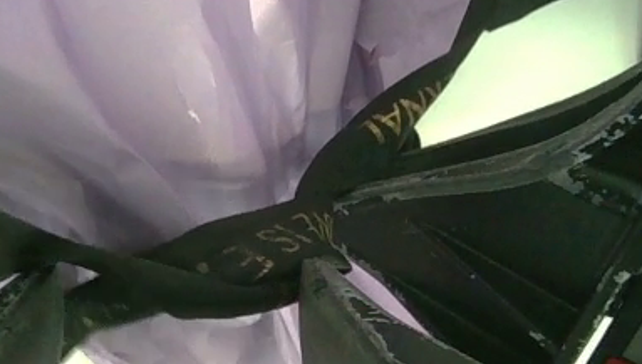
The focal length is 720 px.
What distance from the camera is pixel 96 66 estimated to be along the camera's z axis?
0.617ft

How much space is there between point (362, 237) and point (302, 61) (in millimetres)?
59

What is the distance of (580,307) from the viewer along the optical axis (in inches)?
6.70

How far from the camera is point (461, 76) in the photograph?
29.9cm

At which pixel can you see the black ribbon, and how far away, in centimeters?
(260, 242), 18.0 centimeters

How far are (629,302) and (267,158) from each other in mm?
104

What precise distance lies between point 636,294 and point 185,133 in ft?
0.381

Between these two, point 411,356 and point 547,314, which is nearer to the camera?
point 411,356

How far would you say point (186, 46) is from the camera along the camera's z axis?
199 mm

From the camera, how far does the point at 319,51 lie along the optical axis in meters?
0.234

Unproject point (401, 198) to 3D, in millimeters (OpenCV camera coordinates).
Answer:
(20, 4, 197)

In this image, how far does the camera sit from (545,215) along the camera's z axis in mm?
170

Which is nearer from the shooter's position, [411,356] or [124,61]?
[411,356]

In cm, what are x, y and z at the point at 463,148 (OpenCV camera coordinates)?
(3.9, -1.0, 21.7)

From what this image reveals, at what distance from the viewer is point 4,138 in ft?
0.579

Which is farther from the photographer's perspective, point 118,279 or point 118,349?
point 118,349

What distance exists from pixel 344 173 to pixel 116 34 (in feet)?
0.250

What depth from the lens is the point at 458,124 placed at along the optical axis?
0.986 ft
